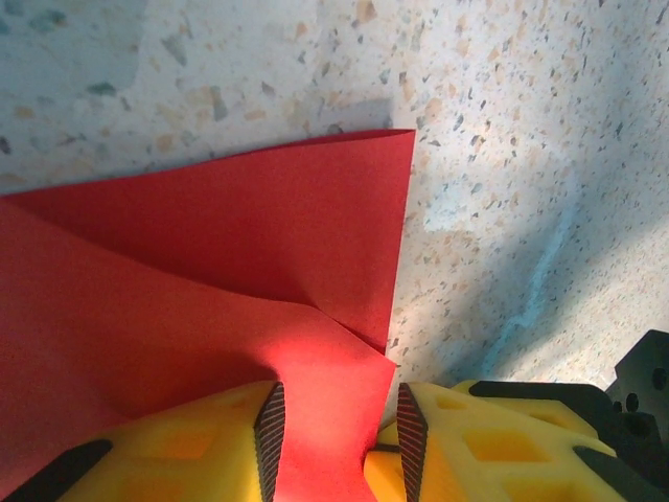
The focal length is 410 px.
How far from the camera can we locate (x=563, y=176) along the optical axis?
0.124m

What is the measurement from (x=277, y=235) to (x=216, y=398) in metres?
0.033

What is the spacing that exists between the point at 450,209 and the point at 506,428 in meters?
0.051

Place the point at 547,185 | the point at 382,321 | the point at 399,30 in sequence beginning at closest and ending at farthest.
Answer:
1. the point at 399,30
2. the point at 382,321
3. the point at 547,185

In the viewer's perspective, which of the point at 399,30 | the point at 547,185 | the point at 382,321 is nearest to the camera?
the point at 399,30

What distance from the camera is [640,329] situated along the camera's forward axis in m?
0.283

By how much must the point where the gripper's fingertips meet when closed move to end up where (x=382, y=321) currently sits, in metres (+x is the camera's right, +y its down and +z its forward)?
(0.010, -0.017, 0.006)

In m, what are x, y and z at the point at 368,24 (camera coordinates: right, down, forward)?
(0.006, -0.037, 0.066)

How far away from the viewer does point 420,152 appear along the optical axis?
85 mm

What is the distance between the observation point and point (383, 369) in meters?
0.107

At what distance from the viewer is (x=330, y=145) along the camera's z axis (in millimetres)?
69

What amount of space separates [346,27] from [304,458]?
101 millimetres

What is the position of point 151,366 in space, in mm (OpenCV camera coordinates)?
(-31, 20, 69)

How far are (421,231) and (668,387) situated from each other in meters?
0.089

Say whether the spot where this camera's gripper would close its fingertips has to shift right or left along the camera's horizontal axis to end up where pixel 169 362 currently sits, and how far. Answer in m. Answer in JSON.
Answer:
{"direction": "left", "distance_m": 0.030}

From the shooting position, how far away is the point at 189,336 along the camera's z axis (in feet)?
0.229

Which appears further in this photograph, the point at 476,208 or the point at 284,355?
the point at 476,208

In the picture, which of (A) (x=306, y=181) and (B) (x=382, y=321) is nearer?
(A) (x=306, y=181)

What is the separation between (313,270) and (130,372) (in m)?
0.036

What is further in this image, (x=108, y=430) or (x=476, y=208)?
(x=476, y=208)

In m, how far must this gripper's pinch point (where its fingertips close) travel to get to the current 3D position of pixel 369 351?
0.014

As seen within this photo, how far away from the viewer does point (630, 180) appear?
155 mm

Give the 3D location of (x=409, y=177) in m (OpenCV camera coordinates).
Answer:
(0.015, -0.015, 0.083)

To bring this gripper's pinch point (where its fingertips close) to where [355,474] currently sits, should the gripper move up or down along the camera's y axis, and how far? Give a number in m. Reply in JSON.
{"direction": "down", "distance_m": 0.036}

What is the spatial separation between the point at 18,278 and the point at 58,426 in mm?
28

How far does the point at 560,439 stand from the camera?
0.062 meters

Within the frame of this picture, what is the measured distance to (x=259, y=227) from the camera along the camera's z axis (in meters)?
0.068
